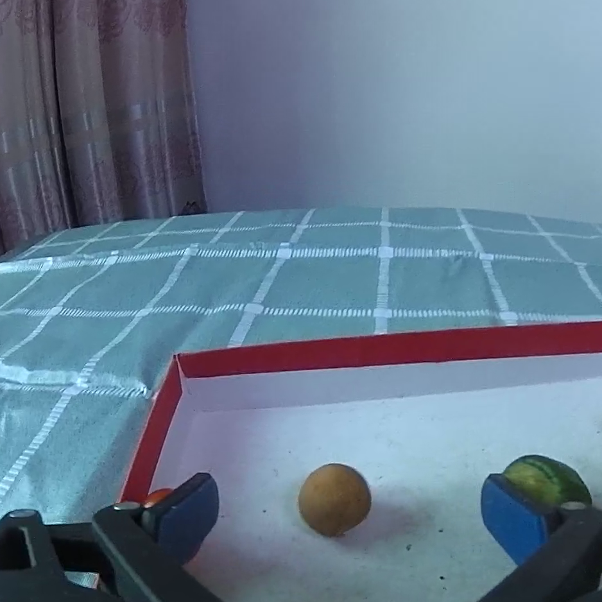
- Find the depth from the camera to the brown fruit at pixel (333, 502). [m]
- 0.166 m
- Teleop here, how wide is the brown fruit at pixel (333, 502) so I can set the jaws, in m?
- 0.026 m
